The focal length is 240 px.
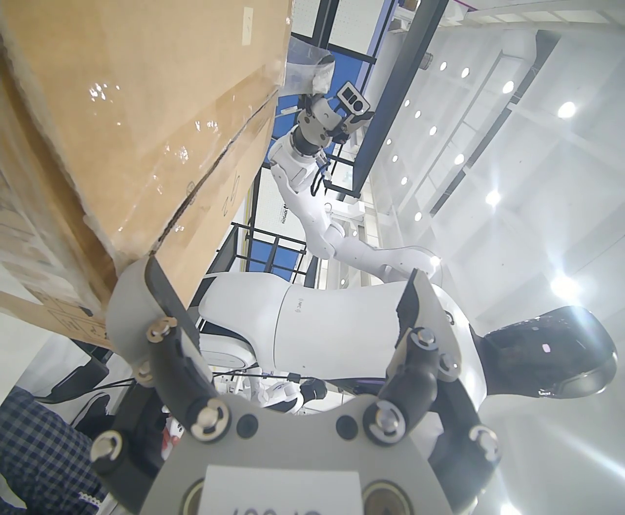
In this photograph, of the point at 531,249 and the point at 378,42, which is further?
the point at 531,249

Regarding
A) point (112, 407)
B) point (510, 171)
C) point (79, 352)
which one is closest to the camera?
point (79, 352)

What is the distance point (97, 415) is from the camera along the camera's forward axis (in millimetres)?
1166

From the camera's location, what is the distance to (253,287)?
0.563 metres

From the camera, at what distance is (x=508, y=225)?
12.626 feet

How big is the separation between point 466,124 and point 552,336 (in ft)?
19.833

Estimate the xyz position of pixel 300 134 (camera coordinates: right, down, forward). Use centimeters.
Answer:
(0.3, -23.7, 43.1)

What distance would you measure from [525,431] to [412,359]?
532.2cm

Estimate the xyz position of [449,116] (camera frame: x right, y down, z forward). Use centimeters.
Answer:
(339.6, -328.0, 505.0)

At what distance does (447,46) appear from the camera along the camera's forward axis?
5.083 metres

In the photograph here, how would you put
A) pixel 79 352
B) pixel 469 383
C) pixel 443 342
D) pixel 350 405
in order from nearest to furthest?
pixel 350 405 < pixel 443 342 < pixel 469 383 < pixel 79 352

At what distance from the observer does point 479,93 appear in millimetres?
4455

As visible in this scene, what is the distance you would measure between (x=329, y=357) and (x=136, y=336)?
456mm

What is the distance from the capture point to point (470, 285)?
14.371 ft

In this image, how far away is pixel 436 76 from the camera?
543.6 centimetres

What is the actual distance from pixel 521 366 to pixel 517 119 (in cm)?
549.7

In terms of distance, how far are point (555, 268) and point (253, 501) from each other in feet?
16.004

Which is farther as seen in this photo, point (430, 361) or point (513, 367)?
point (513, 367)

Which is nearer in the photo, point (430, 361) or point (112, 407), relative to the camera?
point (430, 361)

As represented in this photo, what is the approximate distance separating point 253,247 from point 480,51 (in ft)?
20.227

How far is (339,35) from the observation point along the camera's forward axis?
2.207m

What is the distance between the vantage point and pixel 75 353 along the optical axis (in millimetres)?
600

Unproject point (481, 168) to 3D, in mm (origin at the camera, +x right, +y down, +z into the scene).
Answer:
(3584, -1844, 4413)
